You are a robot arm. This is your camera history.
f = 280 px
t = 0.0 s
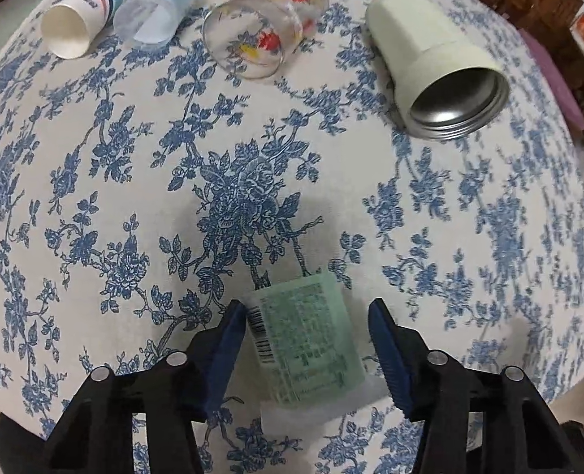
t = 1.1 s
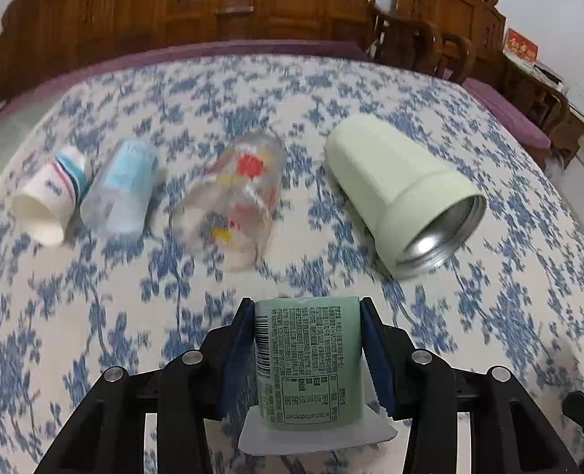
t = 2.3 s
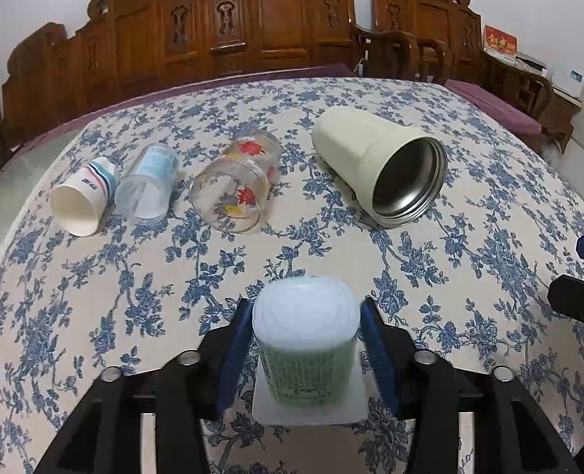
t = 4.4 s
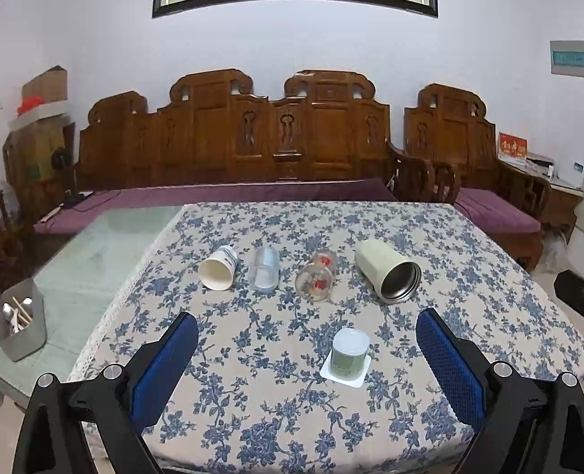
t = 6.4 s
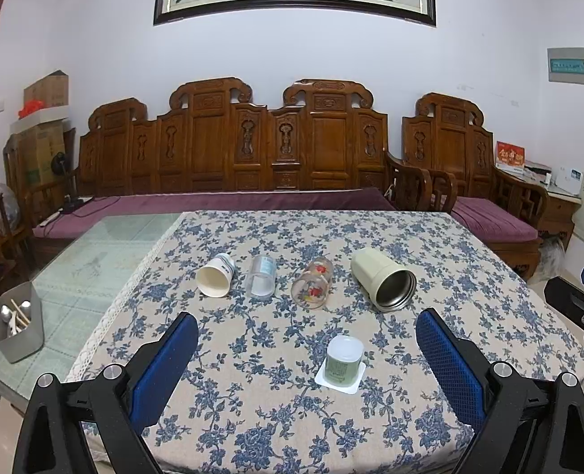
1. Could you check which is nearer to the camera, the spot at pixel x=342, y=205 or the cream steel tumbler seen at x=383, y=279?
The cream steel tumbler seen at x=383, y=279
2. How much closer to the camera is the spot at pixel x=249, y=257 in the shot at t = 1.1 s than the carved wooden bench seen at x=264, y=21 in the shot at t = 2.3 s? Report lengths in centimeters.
76cm
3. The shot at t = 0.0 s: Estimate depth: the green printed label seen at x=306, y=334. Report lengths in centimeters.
Approx. 11cm
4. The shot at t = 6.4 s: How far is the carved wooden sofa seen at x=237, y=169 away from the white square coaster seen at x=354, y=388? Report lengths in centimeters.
Approx. 141cm
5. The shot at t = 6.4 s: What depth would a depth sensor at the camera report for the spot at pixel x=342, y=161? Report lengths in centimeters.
Approx. 153cm
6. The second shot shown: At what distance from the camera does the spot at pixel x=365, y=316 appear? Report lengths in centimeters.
Approx. 10cm
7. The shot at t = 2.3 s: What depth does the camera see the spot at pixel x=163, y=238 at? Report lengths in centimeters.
Approx. 25cm
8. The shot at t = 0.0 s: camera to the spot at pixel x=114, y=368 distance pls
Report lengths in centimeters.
Approx. 13cm
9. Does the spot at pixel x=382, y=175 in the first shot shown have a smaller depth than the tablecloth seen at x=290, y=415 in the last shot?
Yes
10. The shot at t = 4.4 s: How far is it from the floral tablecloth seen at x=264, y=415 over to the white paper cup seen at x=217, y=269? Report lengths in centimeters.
Approx. 29cm
